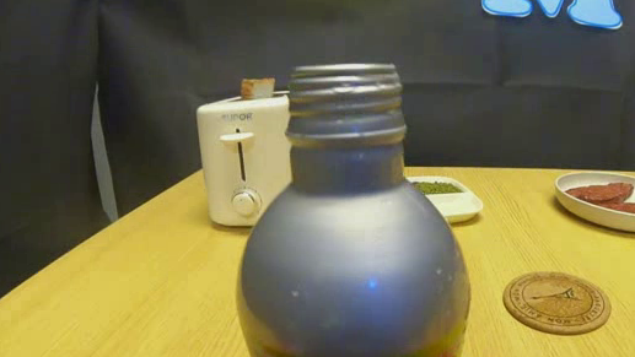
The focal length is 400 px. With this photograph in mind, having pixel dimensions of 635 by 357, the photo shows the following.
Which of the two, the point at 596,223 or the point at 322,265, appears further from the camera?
the point at 596,223

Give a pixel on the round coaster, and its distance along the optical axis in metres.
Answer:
[557,301], 0.237 metres

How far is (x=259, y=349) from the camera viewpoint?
89 mm

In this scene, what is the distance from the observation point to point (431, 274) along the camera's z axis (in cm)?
8.2

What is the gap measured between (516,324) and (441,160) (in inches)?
21.64

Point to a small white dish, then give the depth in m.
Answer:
(448, 198), 0.472 m

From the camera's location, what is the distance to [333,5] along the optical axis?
27.61 inches

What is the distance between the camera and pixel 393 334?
0.250ft

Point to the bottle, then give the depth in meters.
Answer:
(353,301), 0.077 meters

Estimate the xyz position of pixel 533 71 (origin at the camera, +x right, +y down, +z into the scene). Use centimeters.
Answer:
(40.9, -25.2, 68.1)

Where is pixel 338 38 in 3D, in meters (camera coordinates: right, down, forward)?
(0.031, -0.303, 0.717)

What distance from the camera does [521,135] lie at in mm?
712

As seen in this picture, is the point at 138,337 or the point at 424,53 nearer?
the point at 138,337

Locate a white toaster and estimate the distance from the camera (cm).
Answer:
(243,160), 39.9 cm

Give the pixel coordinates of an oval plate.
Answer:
(622, 203)

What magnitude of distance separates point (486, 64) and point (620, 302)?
59.7cm

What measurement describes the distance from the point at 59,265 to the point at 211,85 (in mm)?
499

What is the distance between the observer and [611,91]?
0.660 meters

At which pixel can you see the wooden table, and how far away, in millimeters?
(119, 324), 266 millimeters

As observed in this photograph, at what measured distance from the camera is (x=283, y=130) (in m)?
0.394

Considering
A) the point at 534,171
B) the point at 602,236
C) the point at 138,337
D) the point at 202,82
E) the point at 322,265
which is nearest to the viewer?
the point at 322,265

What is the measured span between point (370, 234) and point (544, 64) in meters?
0.780

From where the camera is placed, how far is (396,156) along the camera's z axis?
0.290 ft
